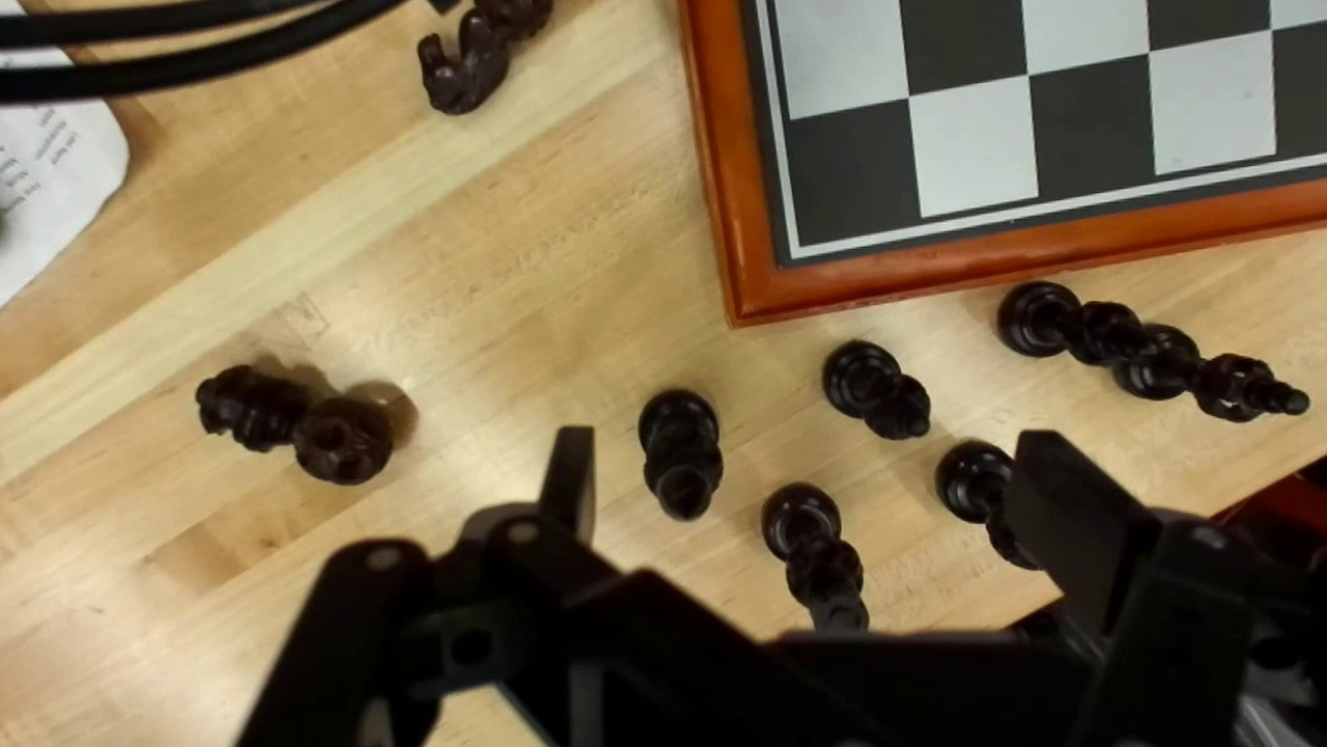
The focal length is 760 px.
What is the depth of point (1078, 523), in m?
0.134
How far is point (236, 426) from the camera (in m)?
0.271
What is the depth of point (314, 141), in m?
0.274
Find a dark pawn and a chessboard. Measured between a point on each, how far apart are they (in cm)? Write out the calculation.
Dark pawn: at (799, 517), depth ≈ 28.7 cm
Chessboard: at (956, 143), depth ≈ 25.5 cm
Gap across the image ≈ 13.9 cm
Depth gap = 28.7 - 25.5 = 3.2 cm
Total distance = sqrt(gap across the image^2 + depth gap^2) = sqrt(13.9^2 + 3.2^2) = 14.3 cm
